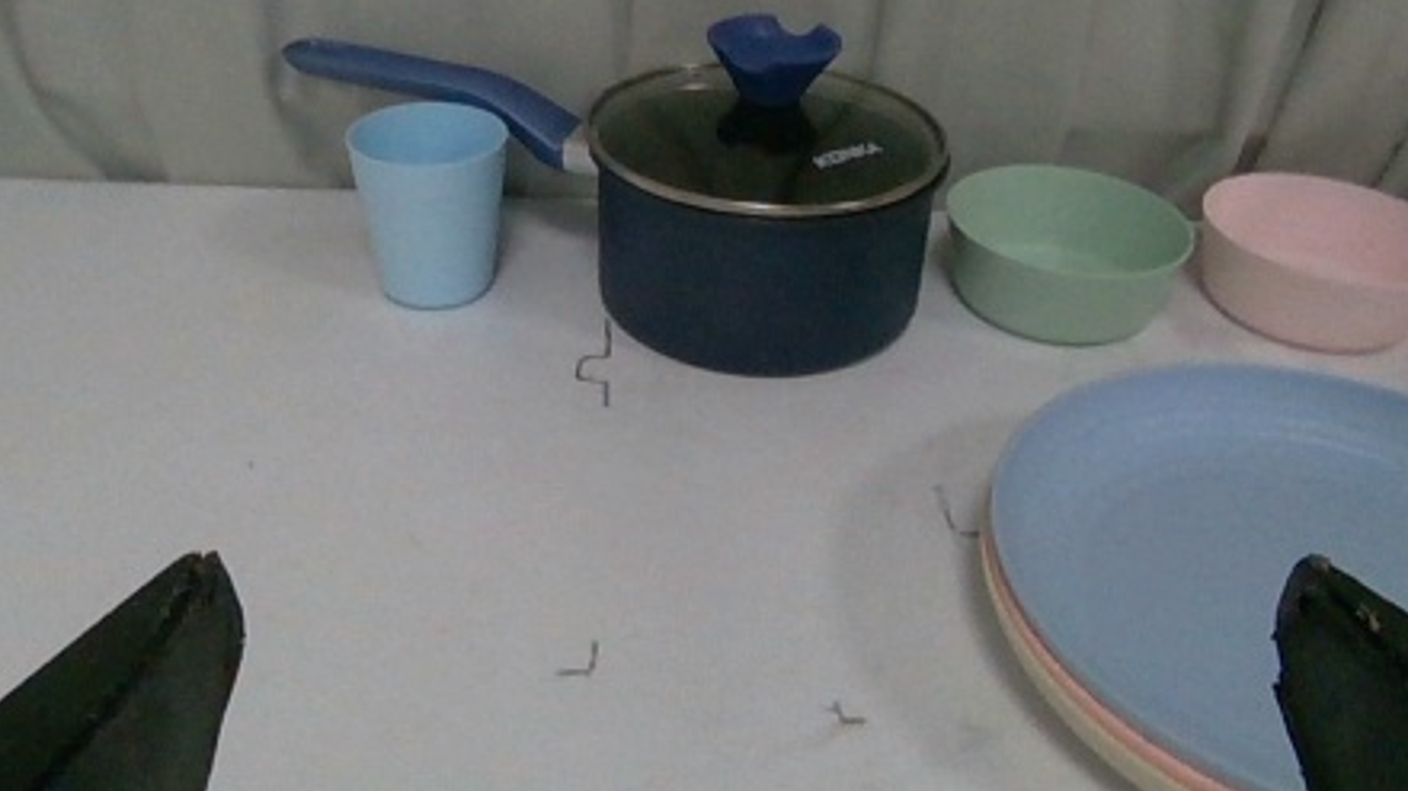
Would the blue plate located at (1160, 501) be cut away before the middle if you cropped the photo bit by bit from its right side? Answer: yes
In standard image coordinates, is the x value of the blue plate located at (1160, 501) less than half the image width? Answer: no
